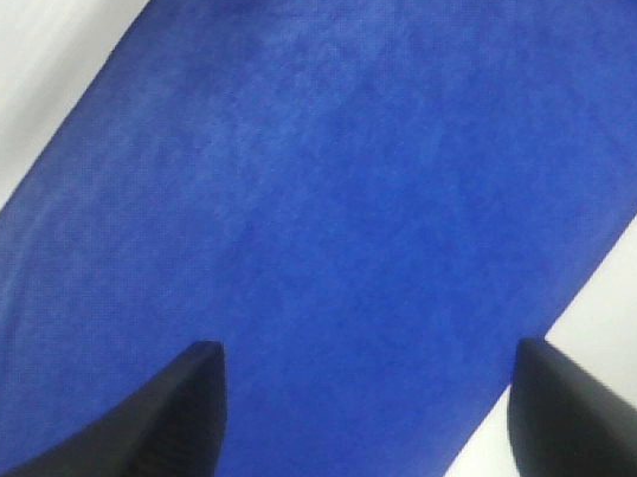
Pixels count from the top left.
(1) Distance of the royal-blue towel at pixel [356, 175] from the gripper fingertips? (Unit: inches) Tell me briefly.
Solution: About 10 inches from the royal-blue towel.
